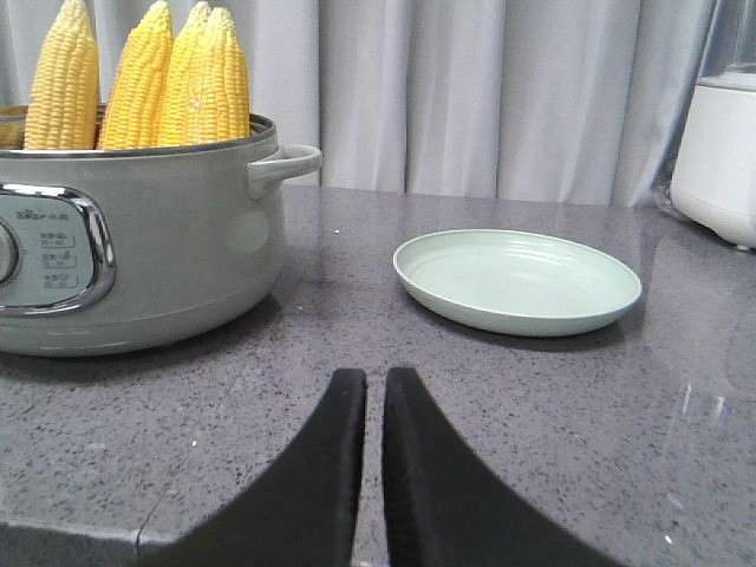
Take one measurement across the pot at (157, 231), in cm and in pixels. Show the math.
True span ~ 12.0 cm
Edges: (146, 149), (172, 341)
Apparent span = sqrt((172 - 146)**2 + (341 - 149)**2) = 194 px
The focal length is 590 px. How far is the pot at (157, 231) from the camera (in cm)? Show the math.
Distance = focal length * true span / apparent span = 590 * 12.0 / 194 = 36.5 cm
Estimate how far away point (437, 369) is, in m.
0.381
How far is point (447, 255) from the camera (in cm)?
54.2
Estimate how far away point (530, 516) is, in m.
0.070
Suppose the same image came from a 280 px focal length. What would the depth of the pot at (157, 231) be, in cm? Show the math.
Distance = focal length * true span / apparent span = 280 * 12.0 / 194 = 17.3 cm
